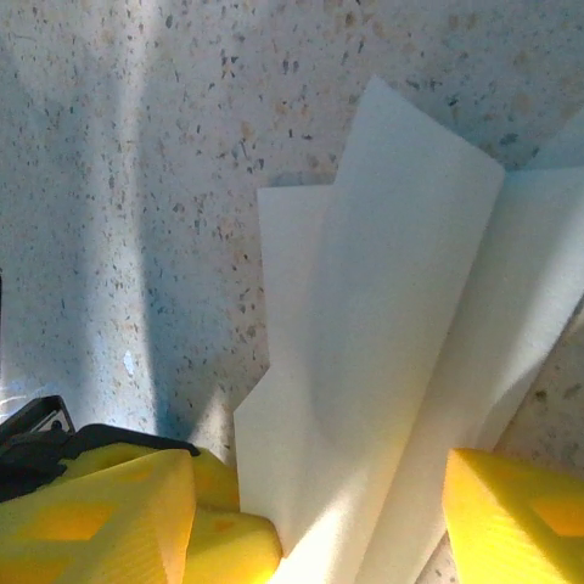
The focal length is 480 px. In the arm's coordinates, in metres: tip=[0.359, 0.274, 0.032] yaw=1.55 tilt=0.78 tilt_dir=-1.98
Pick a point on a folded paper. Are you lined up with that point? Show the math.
Folded paper: at (408, 353)
Where the gripper would land if lowered straight down: (371, 440)
Error right in the picture ~ 0.009 m
Error up in the picture ~ 0.022 m
Picture right, in the arm's axes = (cos(yaw), sin(yaw)) = (cos(1.55), sin(1.55)) = (0.021, 1.000)
Picture up, in the arm's axes = (-sin(yaw), cos(yaw)) = (-1.000, 0.021)
Move = error right * picture right + error up * picture up = 0.009 * (0.021, 1.000) + 0.022 * (-1.000, 0.021) = (-0.022, 0.009) m
Target = tip + move = (0.359, 0.274) + (-0.022, 0.009) = (0.337, 0.283) m
Distance to move = sqrt((-0.022)**2 + 0.009**2) = 0.024 m
Lined up (within 0.02 m)? 0.024 >= 0.02, so no
